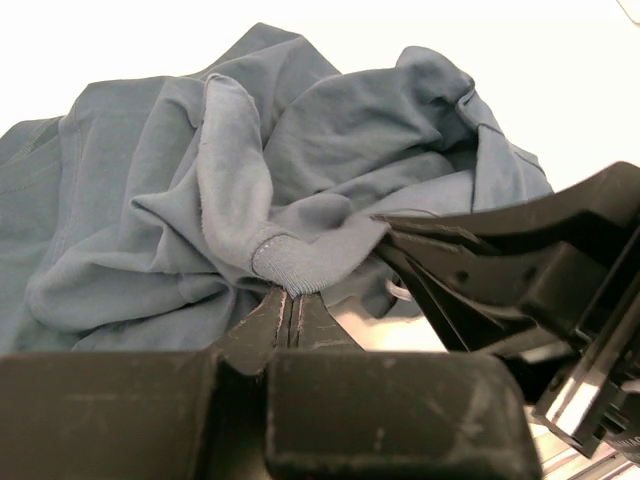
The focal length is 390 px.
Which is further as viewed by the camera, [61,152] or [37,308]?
[61,152]

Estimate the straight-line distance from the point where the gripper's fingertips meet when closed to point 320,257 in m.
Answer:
0.014

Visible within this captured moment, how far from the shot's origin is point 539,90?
0.409 meters

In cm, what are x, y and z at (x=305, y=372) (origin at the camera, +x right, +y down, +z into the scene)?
(-0.1, 1.1, 3.3)

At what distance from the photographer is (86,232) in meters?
0.247

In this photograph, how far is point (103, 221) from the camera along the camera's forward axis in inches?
9.76

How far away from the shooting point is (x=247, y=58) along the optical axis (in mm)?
316

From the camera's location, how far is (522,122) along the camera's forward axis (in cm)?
39.2

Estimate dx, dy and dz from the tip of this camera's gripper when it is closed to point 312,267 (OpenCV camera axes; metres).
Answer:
(0.005, -0.008, -0.008)

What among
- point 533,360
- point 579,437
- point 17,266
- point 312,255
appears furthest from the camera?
point 17,266

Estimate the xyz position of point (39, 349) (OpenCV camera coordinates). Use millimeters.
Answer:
(-173, 67, 246)

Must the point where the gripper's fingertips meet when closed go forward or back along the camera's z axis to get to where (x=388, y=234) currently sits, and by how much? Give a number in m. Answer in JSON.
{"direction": "forward", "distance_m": 0.039}

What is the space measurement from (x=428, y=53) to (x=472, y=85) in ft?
0.146

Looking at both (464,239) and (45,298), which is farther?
(45,298)

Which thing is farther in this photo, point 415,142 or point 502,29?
point 502,29

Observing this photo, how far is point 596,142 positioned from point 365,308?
0.312 m

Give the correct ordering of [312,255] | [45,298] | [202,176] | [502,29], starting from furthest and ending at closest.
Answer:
[502,29] → [45,298] → [202,176] → [312,255]

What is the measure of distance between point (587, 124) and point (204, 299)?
1.385ft

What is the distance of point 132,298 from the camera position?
0.234 meters

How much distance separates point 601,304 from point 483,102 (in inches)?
9.60

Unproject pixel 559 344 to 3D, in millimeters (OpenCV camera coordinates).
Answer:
(63, 26, 99)

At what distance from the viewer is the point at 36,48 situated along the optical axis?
32.9cm

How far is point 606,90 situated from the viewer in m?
0.425

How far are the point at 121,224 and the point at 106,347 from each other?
77 mm

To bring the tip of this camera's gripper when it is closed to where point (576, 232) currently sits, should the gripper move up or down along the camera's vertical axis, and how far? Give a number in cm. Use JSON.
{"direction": "up", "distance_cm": 2.0}

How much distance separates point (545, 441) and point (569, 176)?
24.5 cm

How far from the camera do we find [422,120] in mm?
303
